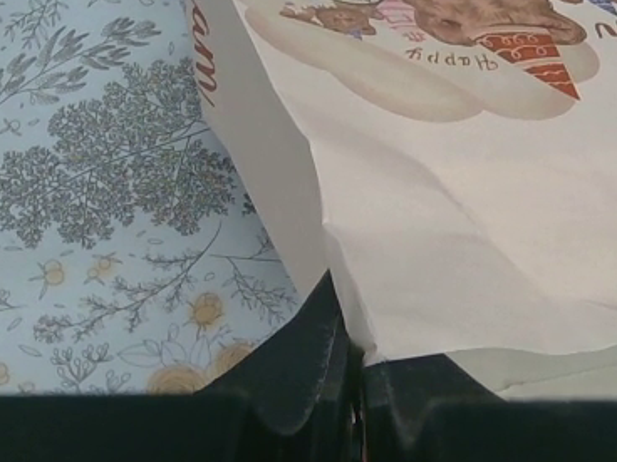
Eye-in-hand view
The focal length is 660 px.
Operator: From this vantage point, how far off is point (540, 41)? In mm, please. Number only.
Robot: 182
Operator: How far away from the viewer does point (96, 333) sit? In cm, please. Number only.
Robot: 41.4
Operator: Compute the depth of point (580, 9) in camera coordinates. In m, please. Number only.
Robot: 0.196
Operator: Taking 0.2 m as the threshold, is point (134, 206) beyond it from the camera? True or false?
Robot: True
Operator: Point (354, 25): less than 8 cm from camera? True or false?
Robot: False
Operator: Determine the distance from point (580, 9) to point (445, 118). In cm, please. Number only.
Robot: 7.9
